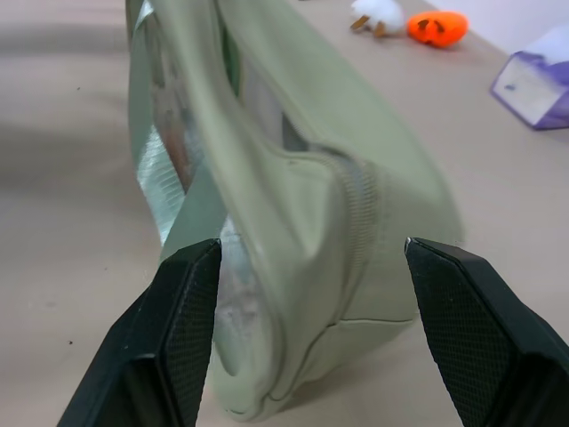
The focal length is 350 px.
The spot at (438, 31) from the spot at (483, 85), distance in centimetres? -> 11.5 cm or so.
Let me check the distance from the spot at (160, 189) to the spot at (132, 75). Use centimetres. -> About 6.7 cm apart.
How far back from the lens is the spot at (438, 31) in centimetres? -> It's 54.3 cm away.
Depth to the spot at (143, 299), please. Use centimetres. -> 6.9 cm from the camera.
